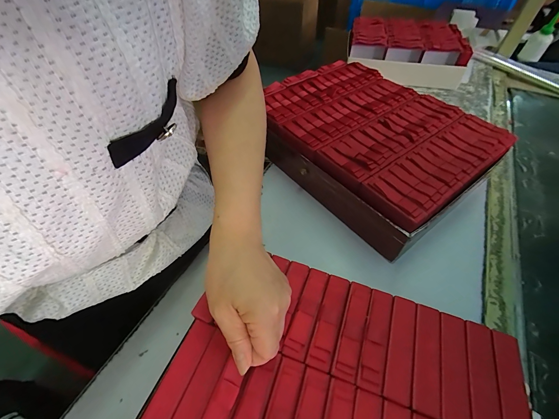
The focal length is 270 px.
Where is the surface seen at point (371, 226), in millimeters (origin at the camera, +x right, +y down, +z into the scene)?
(133, 24, 388)

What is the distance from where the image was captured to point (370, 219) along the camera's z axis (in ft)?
1.253

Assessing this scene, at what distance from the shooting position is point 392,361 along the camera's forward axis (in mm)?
230

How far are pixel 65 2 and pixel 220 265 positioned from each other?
0.174 metres

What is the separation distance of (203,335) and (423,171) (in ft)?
1.155

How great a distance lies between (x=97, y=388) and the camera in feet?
0.983

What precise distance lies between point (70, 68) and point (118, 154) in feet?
0.165

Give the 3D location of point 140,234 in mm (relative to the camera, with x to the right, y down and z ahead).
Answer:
(-120, 21, 232)

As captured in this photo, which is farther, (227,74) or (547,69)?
(547,69)

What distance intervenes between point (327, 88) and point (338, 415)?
20.69 inches

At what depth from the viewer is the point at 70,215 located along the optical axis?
168 mm

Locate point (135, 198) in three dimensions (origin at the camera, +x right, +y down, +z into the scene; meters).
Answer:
(-0.108, -0.008, 0.201)

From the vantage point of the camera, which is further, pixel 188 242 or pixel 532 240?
pixel 532 240

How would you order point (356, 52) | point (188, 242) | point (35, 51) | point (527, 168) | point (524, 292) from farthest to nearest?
1. point (356, 52)
2. point (527, 168)
3. point (524, 292)
4. point (188, 242)
5. point (35, 51)

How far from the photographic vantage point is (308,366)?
9.10 inches

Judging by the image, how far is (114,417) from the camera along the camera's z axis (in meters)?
0.283

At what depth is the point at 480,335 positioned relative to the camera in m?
0.243

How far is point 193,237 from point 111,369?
6.94 inches

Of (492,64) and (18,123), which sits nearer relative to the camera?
(18,123)

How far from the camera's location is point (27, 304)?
0.246m

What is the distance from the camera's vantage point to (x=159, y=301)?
36.1cm

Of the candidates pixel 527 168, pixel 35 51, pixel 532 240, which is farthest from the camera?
pixel 527 168

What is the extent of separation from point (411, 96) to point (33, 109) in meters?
0.565
